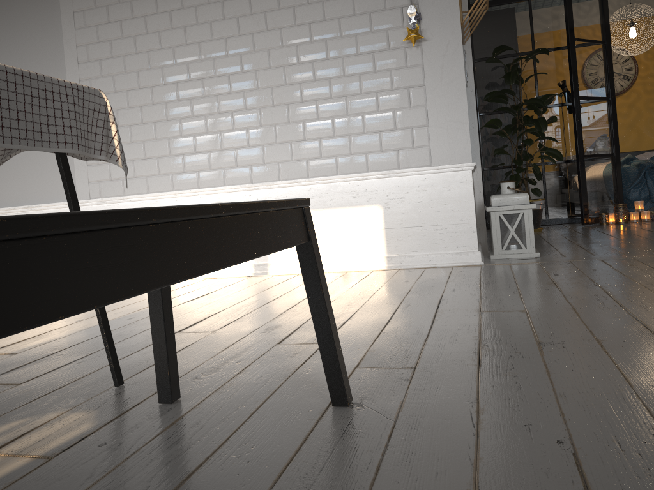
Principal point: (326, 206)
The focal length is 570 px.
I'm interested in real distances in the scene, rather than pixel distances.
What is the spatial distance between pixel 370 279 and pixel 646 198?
4.22m

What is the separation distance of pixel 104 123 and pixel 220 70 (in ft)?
7.59

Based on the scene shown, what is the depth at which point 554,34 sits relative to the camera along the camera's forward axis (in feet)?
18.8

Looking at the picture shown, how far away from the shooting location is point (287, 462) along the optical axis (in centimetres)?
98

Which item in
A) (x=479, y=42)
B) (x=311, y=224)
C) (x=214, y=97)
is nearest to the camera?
(x=311, y=224)

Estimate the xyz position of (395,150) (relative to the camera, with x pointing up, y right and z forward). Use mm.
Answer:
(334, 409, 3397)

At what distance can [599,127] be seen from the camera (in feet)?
17.9

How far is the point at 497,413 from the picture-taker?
1.11 meters

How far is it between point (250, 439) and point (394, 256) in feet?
7.90

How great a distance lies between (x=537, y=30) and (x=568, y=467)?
5.66 m

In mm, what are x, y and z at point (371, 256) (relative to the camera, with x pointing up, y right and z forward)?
(-310, 273, 3478)

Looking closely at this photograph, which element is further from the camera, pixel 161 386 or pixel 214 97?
pixel 214 97

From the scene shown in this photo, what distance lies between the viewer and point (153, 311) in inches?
50.8

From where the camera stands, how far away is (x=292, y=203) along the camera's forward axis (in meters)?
1.08

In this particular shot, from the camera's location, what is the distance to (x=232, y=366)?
63.2 inches

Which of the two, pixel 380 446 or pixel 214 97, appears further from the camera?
pixel 214 97

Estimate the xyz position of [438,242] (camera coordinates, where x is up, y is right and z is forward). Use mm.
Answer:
(-217, 664, 3366)

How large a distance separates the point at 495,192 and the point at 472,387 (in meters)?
4.92

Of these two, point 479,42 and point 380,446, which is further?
point 479,42

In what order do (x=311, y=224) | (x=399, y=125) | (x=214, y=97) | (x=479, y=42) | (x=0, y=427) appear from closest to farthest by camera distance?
(x=311, y=224) < (x=0, y=427) < (x=399, y=125) < (x=214, y=97) < (x=479, y=42)

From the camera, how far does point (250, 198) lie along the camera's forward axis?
368 centimetres

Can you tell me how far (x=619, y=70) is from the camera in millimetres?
7950

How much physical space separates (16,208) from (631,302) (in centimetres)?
400
